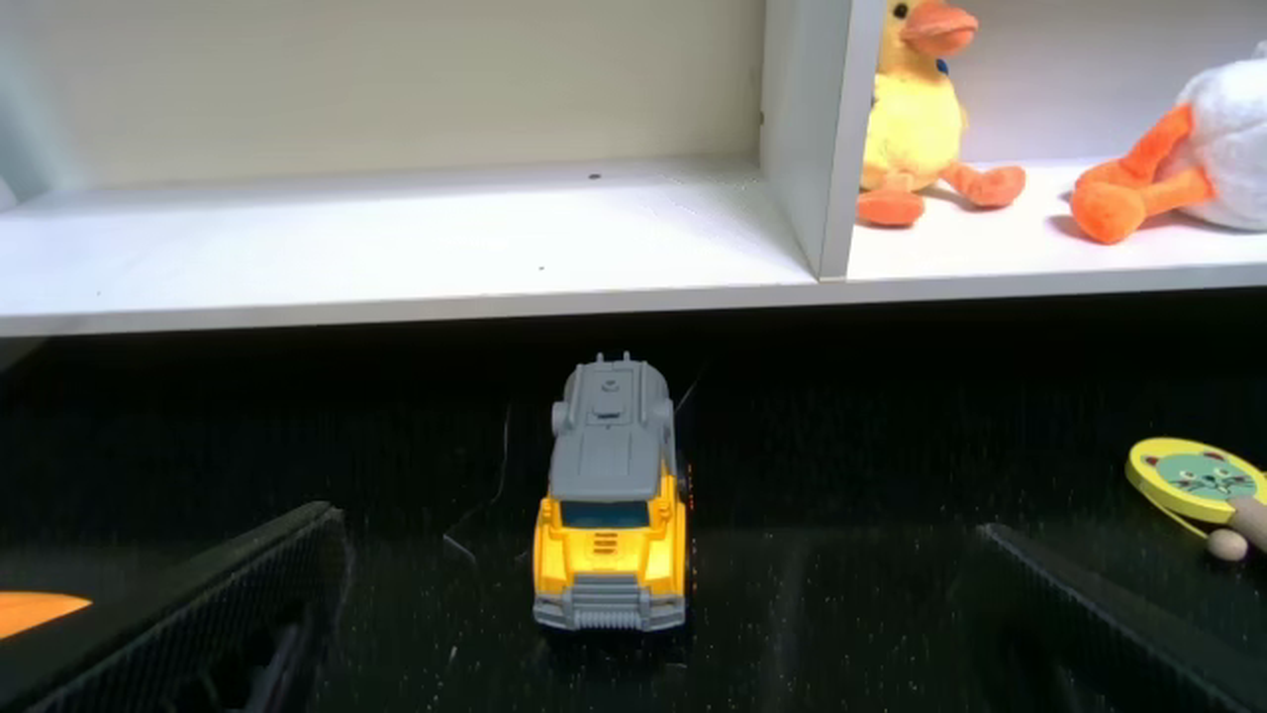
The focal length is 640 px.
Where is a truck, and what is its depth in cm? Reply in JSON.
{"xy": [608, 504], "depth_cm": 22.6}
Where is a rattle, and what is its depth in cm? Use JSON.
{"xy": [1198, 486], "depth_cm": 27.2}
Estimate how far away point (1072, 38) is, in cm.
39.0
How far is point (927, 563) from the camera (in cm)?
27.0
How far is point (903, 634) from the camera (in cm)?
24.3
